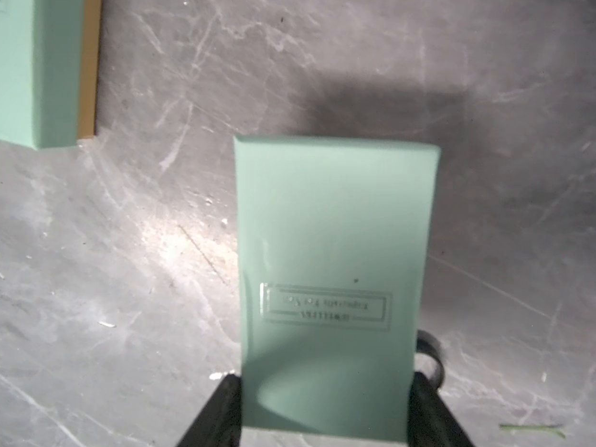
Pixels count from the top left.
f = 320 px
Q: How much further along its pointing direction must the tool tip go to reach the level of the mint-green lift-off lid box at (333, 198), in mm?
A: That'd be 10 millimeters.
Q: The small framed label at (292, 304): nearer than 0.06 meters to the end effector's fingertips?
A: yes
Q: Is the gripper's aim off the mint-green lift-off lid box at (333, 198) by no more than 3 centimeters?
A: no
